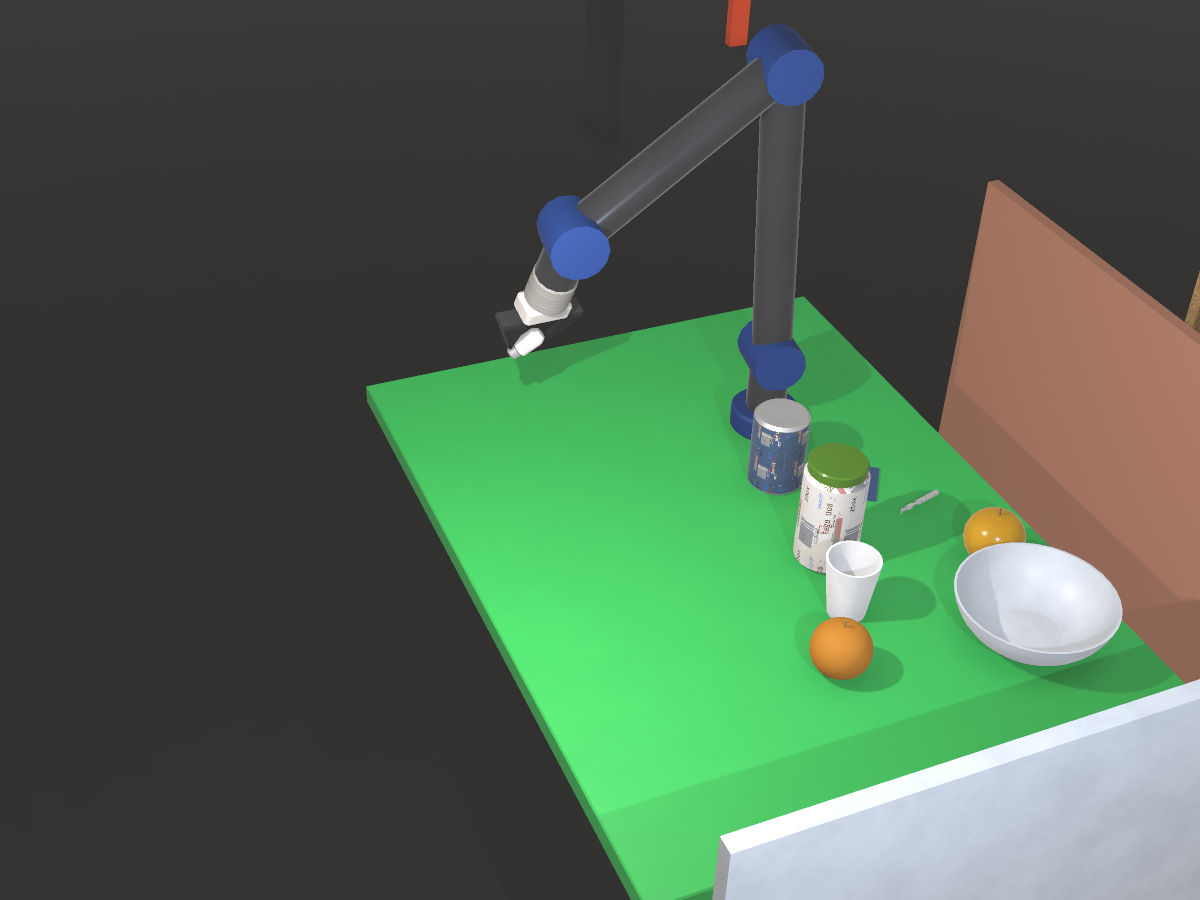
Q: distance between the jar seen at (830,502) and the spot at pixel (433,551)? -> 1.37 meters
How far is the cup seen at (851,578) from where the picture was taken? -> 1.86 meters
I need the actual distance from the cup seen at (851,578) to the can seen at (778,446), not the on-screen one. -> 0.26 meters
Estimate depth: the bowl seen at (1036,603). -> 1.95 meters
Give me the range from the camera to the can seen at (778,446). -> 2.06 meters
Estimate how far the spot at pixel (829,531) lies from the bowl seen at (1036,603) in the physical scene. -> 0.27 meters
Can you tell how far the jar seen at (830,502) is from the camera? -> 1.92 meters
Which of the spot at pixel (855,504) and the spot at pixel (1187,832) is at the front, depth-wise? -> The spot at pixel (1187,832)
